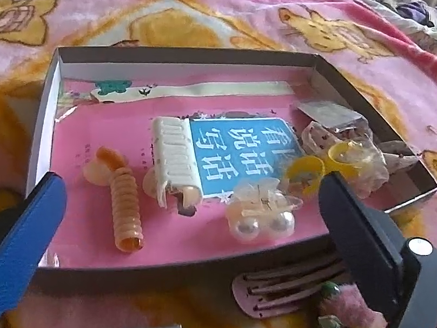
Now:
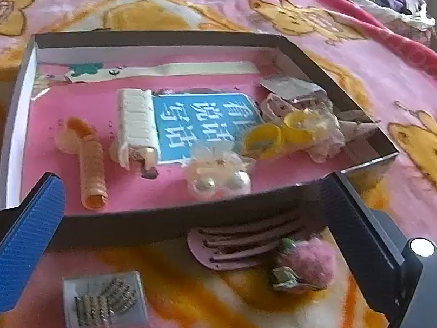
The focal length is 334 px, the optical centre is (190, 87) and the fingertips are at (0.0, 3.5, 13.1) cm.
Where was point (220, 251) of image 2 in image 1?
[264, 298]
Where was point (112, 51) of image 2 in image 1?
[141, 68]
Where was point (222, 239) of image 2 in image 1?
[264, 285]
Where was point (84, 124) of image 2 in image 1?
[115, 155]
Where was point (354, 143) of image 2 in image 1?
[394, 176]
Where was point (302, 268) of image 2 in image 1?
[347, 316]
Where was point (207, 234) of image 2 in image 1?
[250, 280]
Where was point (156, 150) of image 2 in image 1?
[197, 189]
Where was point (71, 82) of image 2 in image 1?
[97, 101]
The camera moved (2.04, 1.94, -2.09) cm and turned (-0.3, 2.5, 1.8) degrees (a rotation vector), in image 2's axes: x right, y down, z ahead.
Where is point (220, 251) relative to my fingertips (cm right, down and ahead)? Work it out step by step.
Match in image 1: (264, 298)
Lens distortion: too large to triangulate
Estimated depth ~ 18.2 cm
Right of the camera ~ 1.8 cm
Down from the camera ~ 9.8 cm
Offset = (right, down, depth) - fingertips = (1.8, 9.8, 18.2) - (0.0, 3.5, 13.1) = (1.8, 6.3, 5.1) cm
Between the fingers? no
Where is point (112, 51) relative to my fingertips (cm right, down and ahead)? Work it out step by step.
Match in image 1: (141, 68)
Lens distortion: small
Without the rotation = (141, 68) rotated by (0.3, -2.5, -1.8) degrees = (125, 68)
Shift in y = 68 - 51 = 17 px
Pixels from centre = 68 - 87 = -19 px
Depth = (focal length * move down - pixels from centre * move ahead) / shift = (334 * 1.94 - (-19) * (-2.09)) / 17 = (647.96 - 39.71) / 17 = 608.25 / 17 = 35.8 cm
Right of the camera ~ -8.5 cm
Down from the camera ~ -4.0 cm
Offset = (right, down, depth) - fingertips = (-8.5, -4.0, 35.8) - (0.0, 3.5, 13.1) = (-8.5, -7.5, 22.7) cm
Between the fingers? no
